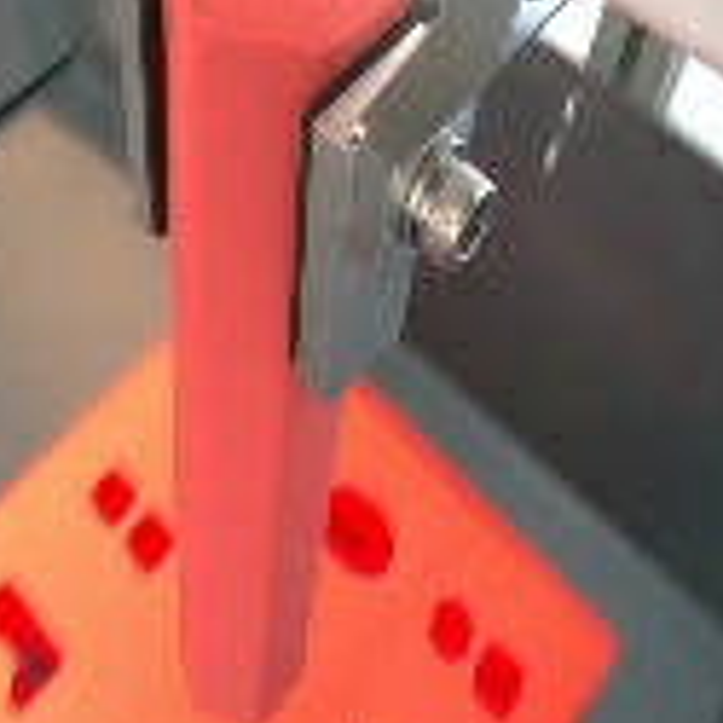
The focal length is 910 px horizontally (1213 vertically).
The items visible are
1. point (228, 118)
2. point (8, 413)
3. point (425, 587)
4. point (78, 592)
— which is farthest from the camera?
point (8, 413)

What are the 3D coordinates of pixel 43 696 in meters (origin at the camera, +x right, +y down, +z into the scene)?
(-0.130, 0.103, 0.350)

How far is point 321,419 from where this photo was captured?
0.167 meters

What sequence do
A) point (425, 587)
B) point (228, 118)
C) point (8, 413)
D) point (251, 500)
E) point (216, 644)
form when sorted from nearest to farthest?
point (228, 118), point (251, 500), point (216, 644), point (425, 587), point (8, 413)

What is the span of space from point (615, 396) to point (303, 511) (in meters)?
0.309

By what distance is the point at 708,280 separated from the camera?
40.9cm

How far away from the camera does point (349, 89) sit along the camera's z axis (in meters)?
0.123

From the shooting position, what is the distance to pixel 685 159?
39.5 cm

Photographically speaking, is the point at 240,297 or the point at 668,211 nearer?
the point at 240,297

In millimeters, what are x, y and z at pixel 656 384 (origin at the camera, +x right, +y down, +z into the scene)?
(134, 9, 443)

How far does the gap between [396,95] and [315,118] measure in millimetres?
14

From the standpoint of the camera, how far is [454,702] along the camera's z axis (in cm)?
37.9

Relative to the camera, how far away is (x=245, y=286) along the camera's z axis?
0.141 m

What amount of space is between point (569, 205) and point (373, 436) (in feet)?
0.390

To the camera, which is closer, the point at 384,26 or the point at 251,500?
the point at 384,26

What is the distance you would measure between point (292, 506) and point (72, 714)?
0.721ft

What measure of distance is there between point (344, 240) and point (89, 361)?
39.7 centimetres

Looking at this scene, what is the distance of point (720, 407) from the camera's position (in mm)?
429

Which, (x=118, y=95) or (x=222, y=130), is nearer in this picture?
(x=222, y=130)

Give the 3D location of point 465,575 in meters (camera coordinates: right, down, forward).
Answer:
(0.045, 0.072, 0.409)

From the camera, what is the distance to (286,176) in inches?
5.12

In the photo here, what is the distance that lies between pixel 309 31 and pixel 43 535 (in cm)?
30.6

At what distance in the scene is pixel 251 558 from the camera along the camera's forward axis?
0.178 m
